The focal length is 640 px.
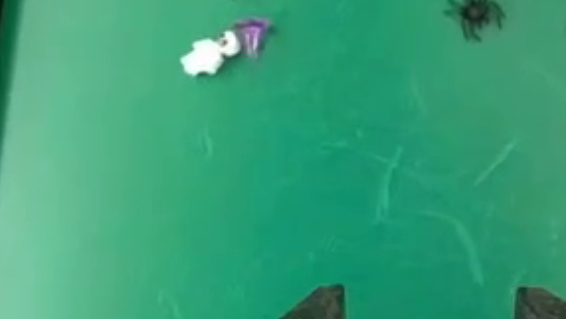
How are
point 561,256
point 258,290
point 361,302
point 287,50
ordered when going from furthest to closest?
point 287,50 → point 258,290 → point 361,302 → point 561,256

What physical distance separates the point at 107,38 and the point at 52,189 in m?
0.101

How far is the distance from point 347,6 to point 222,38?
76mm

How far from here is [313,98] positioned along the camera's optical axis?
1.215ft

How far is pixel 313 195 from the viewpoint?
358mm

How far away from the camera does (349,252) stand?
0.344m

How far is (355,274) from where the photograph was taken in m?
0.340

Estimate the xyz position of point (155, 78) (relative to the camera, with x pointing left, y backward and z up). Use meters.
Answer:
(0.076, -0.411, 0.049)

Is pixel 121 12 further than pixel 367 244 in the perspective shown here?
Yes

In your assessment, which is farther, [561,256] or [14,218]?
[14,218]

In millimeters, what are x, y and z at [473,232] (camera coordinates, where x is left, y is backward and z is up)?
(-99, -322, -38)

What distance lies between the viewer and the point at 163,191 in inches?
15.45

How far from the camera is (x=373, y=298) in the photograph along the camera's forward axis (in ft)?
1.096

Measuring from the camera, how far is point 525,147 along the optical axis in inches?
12.65

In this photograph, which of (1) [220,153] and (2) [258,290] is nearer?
(2) [258,290]

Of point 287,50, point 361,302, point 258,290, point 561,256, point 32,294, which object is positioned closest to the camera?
point 561,256

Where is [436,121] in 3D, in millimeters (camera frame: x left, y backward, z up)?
(-83, -341, 20)

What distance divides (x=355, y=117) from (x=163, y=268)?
5.57 inches

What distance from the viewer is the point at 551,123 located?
12.55 inches

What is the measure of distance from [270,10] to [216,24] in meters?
0.035

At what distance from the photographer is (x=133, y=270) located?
1.276 ft

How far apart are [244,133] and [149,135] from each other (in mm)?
62

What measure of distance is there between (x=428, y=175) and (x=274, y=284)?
4.09 inches
